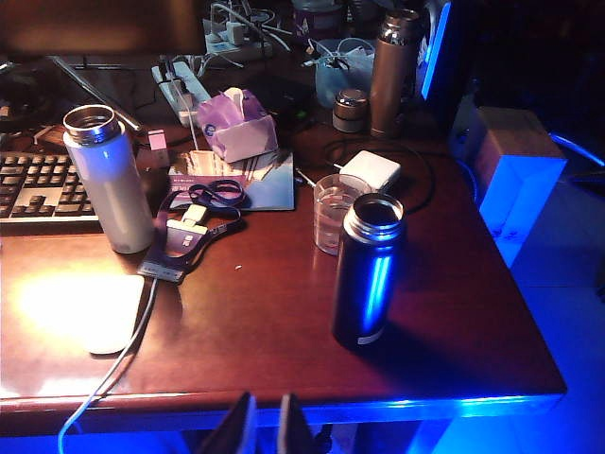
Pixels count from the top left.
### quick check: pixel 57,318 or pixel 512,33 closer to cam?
pixel 57,318

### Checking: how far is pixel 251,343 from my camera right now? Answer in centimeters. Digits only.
51.3

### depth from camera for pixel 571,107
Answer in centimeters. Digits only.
205.1

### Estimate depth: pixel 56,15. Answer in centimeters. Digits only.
72.6

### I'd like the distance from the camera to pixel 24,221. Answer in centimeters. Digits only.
62.3

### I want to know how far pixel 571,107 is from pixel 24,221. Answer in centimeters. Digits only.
225.7

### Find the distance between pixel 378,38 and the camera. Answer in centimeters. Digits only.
73.5

